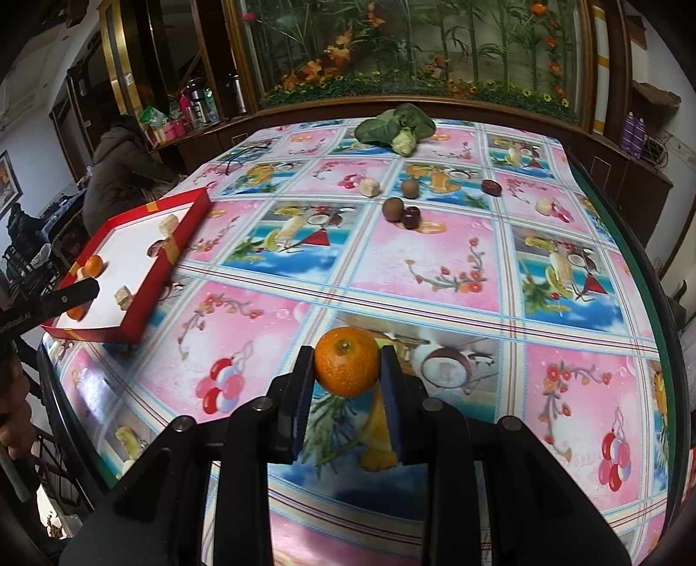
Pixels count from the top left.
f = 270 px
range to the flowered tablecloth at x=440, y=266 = 22cm.
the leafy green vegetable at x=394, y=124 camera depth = 37cm.
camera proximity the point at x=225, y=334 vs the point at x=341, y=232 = The point at x=225, y=334.
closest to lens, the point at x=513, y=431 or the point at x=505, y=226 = The point at x=513, y=431.
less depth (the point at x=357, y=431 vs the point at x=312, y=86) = The point at x=357, y=431.
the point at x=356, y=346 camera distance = 11cm.
